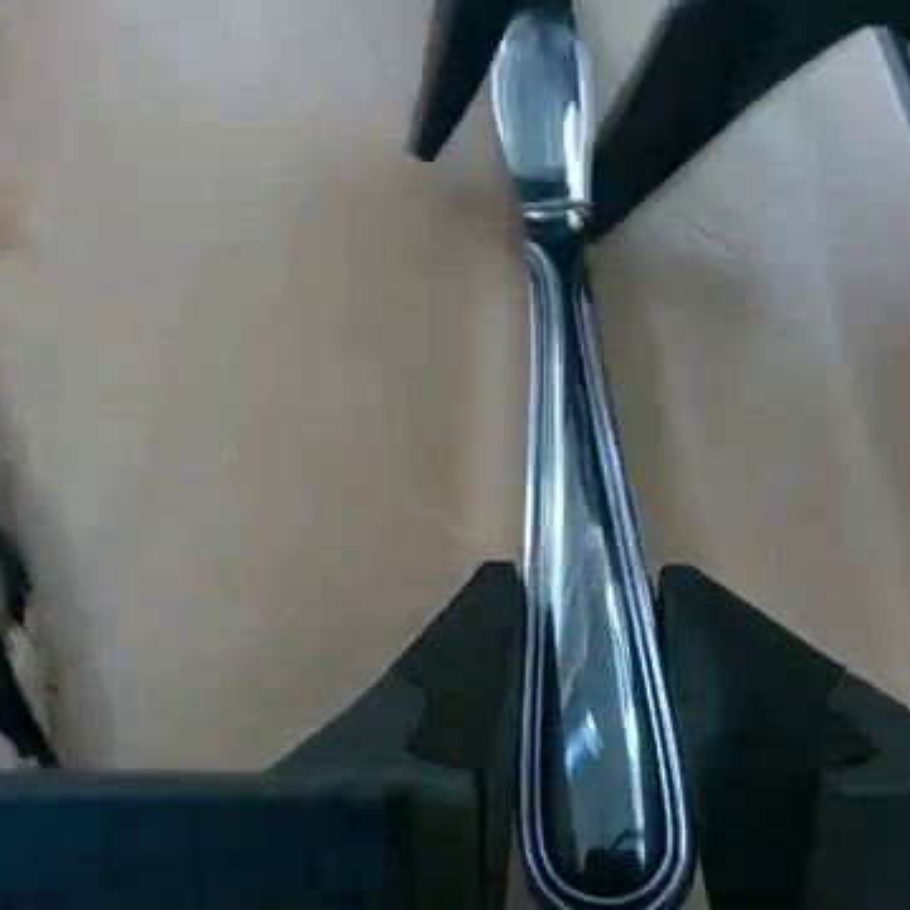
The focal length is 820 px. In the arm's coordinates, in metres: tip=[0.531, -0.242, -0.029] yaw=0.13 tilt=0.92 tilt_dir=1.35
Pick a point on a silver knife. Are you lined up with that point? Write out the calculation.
Silver knife: at (557, 456)
Where the gripper would land if it went straight down: (584, 603)
Error right in the picture: about -0.006 m
Error up in the picture: about 0.018 m
Picture right, in the arm's axes = (cos(yaw), sin(yaw)) = (cos(0.13), sin(0.13)) = (0.992, 0.130)
Picture up, in the arm's axes = (-sin(yaw), cos(yaw)) = (-0.130, 0.992)
Move = error right * picture right + error up * picture up = -0.006 * (0.992, 0.130) + 0.018 * (-0.130, 0.992) = (-0.008, 0.017) m
New position = tip + move = (0.531, -0.242) + (-0.008, 0.017) = (0.523, -0.225) m
Length of the move = sqrt((-0.008)^2 + 0.017^2) = 0.019 m
Lined up (within 0.02 m)? 0.019 < 0.02, so yes
